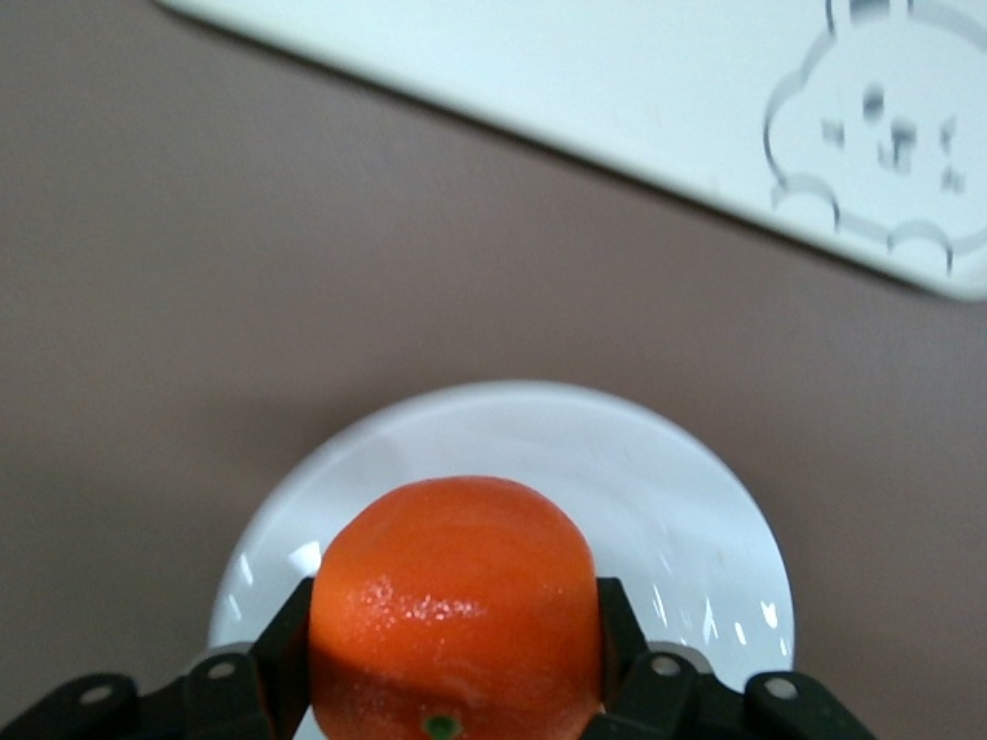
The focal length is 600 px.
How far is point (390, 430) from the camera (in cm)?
21.0
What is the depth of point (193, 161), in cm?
22.0
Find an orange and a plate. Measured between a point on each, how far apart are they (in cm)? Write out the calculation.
Orange: at (454, 623), depth: about 12.4 cm
Plate: at (670, 523), depth: about 23.6 cm
Gap in the image plane: about 7.7 cm
Depth gap = 23.6 - 12.4 = 11.2 cm
Straight-line distance = sqrt(gap in the image plane^2 + depth gap^2) = sqrt(7.7^2 + 11.2^2) = 13.6 cm
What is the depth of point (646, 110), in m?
0.225
